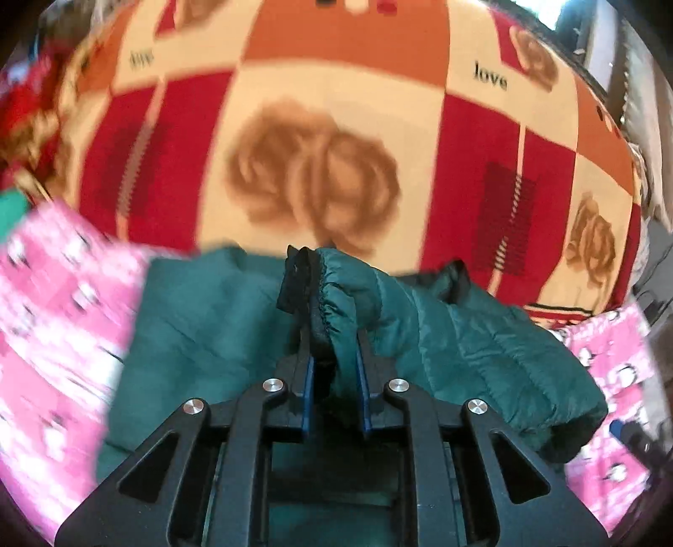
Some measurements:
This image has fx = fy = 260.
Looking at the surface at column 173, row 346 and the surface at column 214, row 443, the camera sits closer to the surface at column 214, row 443.
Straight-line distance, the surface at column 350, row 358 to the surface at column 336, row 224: 20 centimeters.
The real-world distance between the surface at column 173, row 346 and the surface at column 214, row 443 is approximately 12 centimeters.
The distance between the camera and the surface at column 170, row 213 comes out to 28 centimeters.
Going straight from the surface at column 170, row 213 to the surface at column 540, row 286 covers 54 centimeters.
